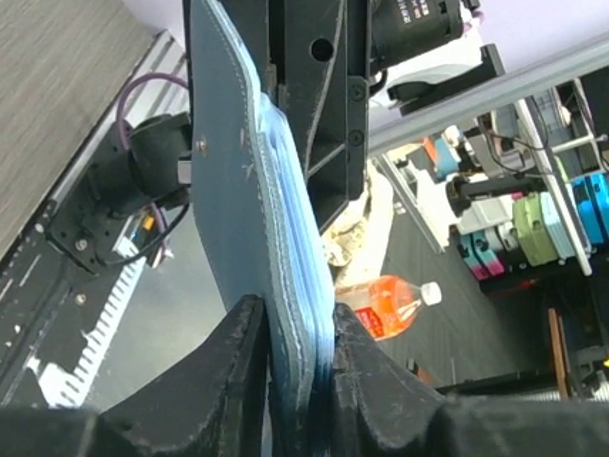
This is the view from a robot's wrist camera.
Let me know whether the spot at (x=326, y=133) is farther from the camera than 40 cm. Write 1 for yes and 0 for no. 0
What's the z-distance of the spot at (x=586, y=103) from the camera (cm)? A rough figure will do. About 96 cm.
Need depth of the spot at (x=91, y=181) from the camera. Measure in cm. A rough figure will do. About 64 cm.
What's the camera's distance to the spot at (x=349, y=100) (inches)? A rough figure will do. About 10 in.
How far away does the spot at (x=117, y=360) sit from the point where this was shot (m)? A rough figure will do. About 0.61 m.
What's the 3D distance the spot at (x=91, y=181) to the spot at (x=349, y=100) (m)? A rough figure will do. About 0.47 m.
